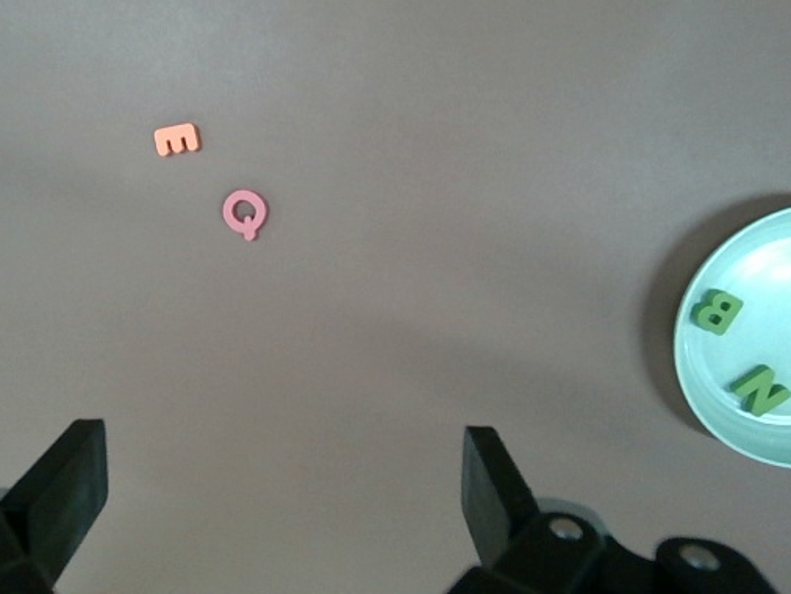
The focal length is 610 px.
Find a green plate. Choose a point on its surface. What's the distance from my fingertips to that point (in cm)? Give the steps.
Where the fingertips would meet: at (285, 454), depth: about 16.4 cm
Green plate: at (777, 296), depth: about 44.3 cm
Ahead = object depth - fingertip depth = 44.3 - 16.4 = 27.9 cm
Right of the fingertips: about 34.5 cm
Down from the fingertips: about -1.0 cm
Distance = sqrt(ahead^2 + right^2 + down^2) = sqrt(27.9^2 + 34.5^2 + (-1.0)^2) = 44.4 cm
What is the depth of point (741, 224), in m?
0.443
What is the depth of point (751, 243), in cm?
43.2
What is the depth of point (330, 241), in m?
0.468
